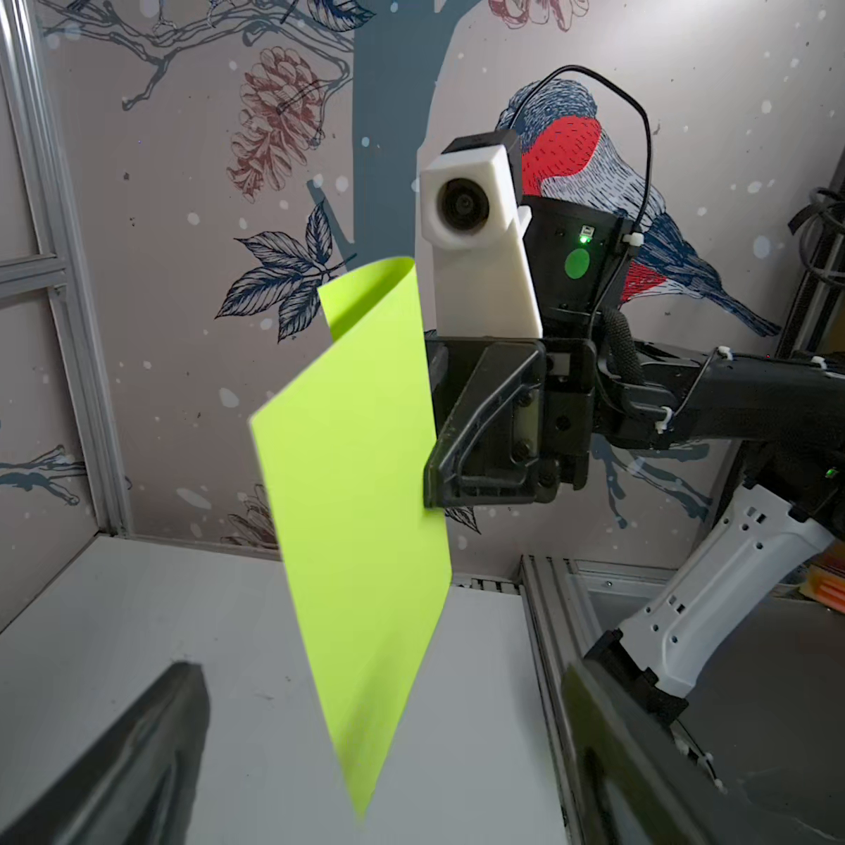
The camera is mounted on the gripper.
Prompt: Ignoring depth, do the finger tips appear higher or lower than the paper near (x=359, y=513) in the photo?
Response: lower

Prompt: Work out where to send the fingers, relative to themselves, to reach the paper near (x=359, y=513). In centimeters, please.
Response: left 1; up 1; forward 3

